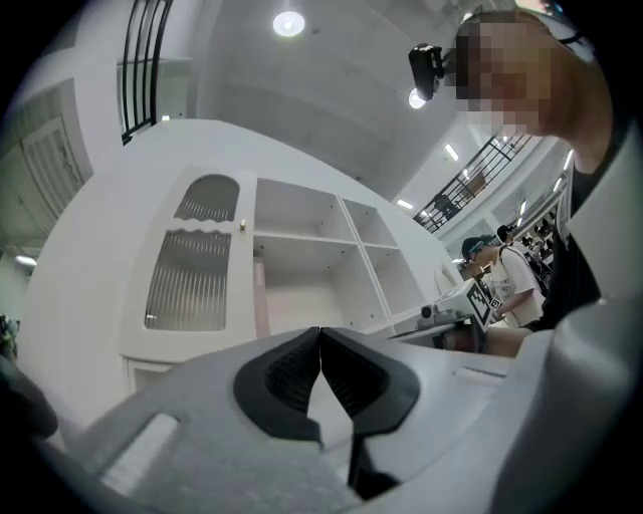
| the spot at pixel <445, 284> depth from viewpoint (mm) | 1285 |
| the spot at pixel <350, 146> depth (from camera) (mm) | 4047 |
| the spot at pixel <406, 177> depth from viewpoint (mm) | 4344 |
